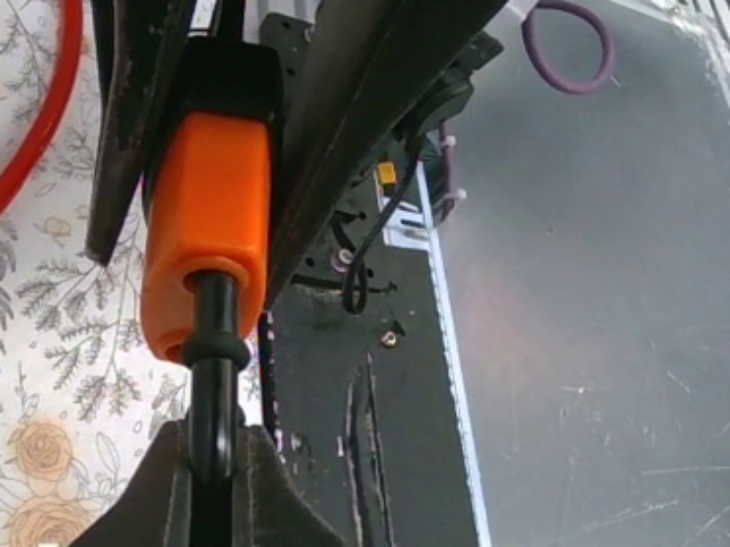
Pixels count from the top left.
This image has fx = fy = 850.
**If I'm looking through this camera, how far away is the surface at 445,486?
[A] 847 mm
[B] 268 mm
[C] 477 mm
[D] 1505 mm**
C

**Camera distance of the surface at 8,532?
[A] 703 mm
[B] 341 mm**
B

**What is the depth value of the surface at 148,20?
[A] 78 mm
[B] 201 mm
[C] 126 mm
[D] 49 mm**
C

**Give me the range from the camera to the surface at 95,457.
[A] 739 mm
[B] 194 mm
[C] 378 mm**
C

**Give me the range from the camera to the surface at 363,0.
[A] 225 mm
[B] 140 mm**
B

